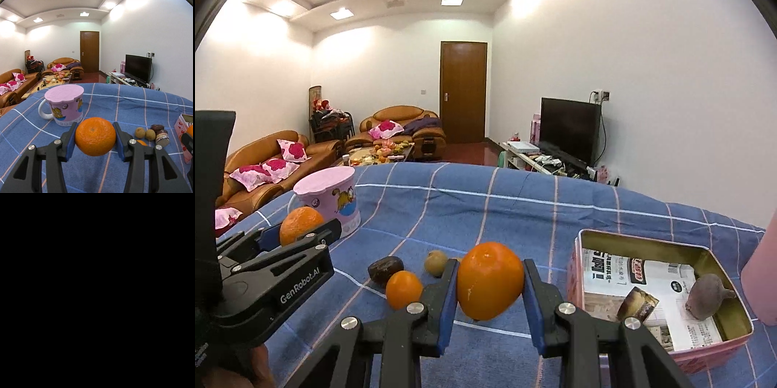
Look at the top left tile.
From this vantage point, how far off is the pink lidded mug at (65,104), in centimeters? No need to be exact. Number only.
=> 19
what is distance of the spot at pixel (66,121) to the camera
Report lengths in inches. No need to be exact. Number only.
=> 8
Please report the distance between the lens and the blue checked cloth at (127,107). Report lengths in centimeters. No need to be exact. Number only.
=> 27
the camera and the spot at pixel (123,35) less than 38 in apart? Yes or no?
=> no
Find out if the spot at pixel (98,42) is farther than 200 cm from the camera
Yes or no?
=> yes
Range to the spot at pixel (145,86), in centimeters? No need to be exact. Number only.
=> 136
